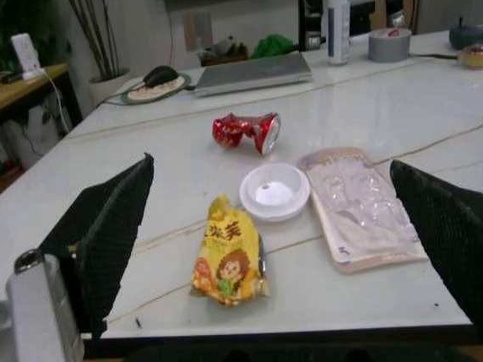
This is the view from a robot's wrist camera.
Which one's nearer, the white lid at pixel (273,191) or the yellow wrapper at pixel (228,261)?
It looks like the yellow wrapper is nearer.
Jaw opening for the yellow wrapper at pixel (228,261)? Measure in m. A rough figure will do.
0.07 m
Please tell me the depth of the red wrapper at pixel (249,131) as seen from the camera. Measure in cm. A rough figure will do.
Estimated at 46 cm.
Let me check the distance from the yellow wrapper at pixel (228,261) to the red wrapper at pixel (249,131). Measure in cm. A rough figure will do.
21 cm
